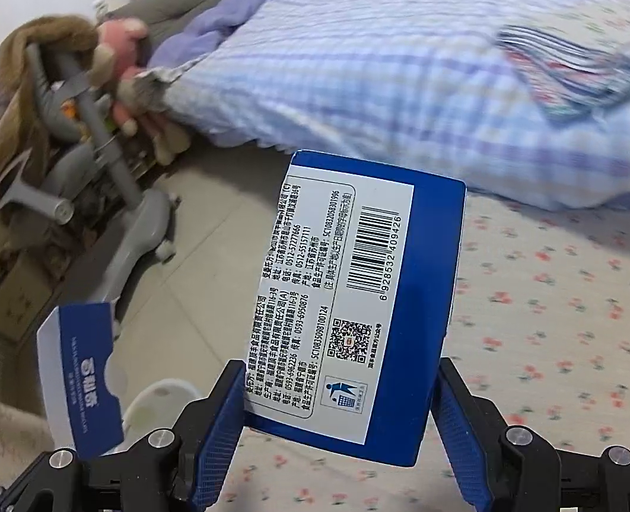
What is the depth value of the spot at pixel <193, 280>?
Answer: Approx. 1043 mm.
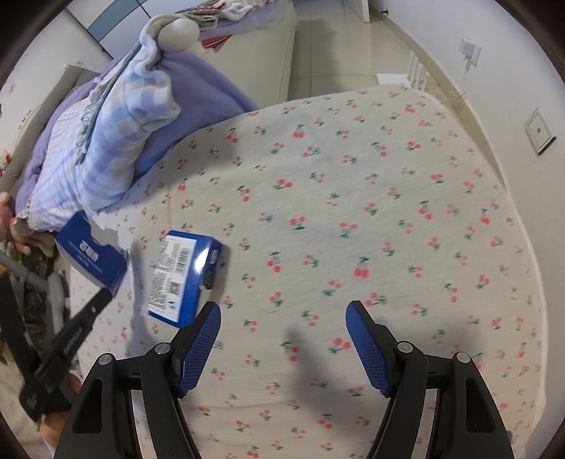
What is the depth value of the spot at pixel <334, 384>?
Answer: Approx. 155 mm.
